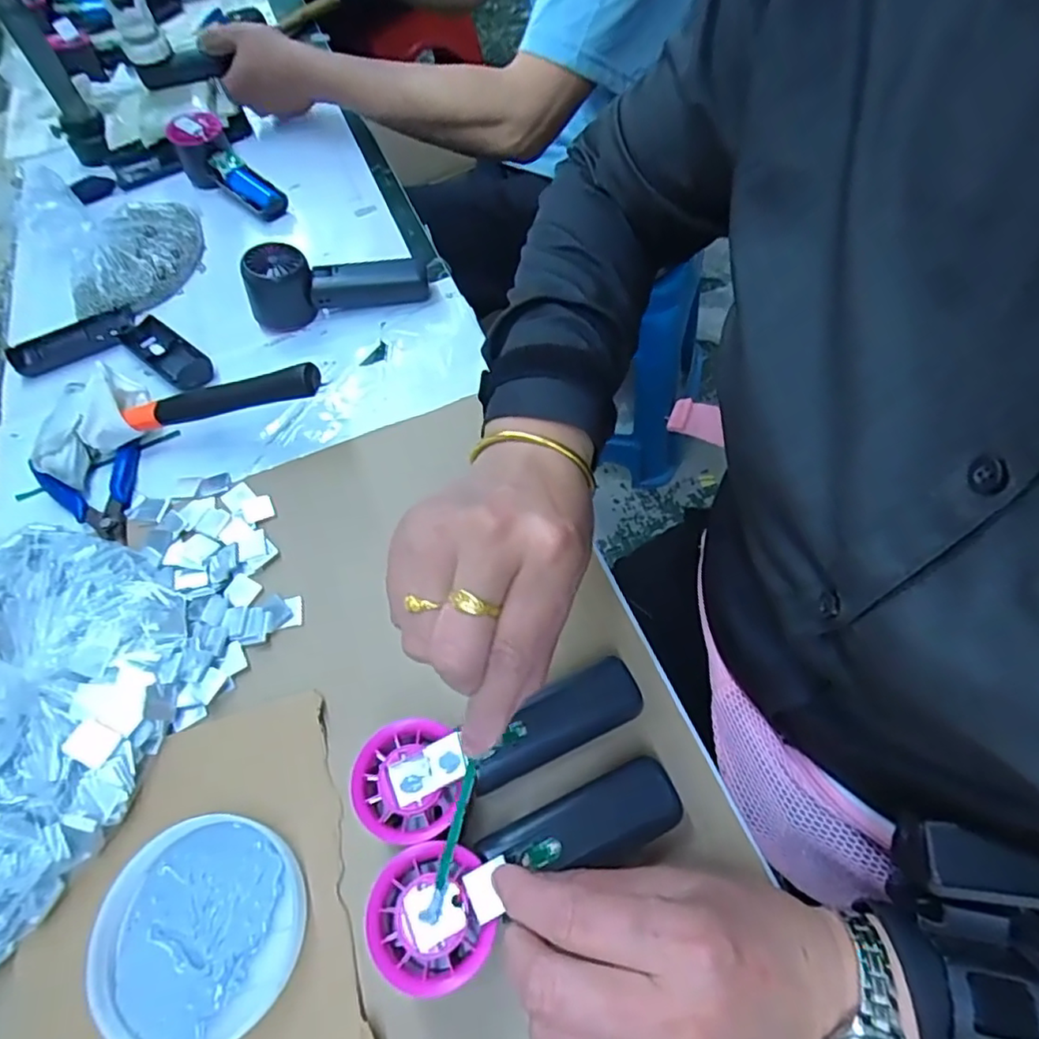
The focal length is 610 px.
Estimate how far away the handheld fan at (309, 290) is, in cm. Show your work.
Opposite edges: (250, 307), (425, 266)
Real size ≈ 16.0 cm
Size in pixels = √((425 - 250)² + (307 - 266)²) = 180 px
Depth = focal length · real size / size in pixels = 610 · 16.0 / 180 = 54.2 cm
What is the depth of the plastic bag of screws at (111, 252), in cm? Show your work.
Opposite edges: (18, 244), (205, 244)
Real size ≈ 18.4 cm
Size in pixels = 205 - 18 = 187 px
Depth = focal length · real size / size in pixels = 610 · 18.4 / 187 = 60.0 cm
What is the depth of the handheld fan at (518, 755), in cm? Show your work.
Opposite edges: (357, 817), (619, 658)
Real size ≈ 15.8 cm
Size in pixels = √((619 - 357)² + (817 - 658)²) = 306 px
Depth = focal length · real size / size in pixels = 610 · 15.8 / 306 = 31.5 cm
